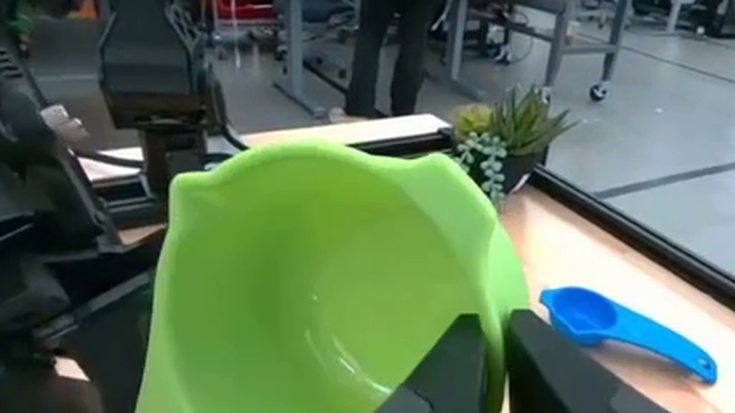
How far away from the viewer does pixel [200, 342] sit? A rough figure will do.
13 cm.
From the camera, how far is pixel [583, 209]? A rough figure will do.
57 cm.
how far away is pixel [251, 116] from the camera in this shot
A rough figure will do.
315 cm.
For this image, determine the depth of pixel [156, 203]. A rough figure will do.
52 cm.
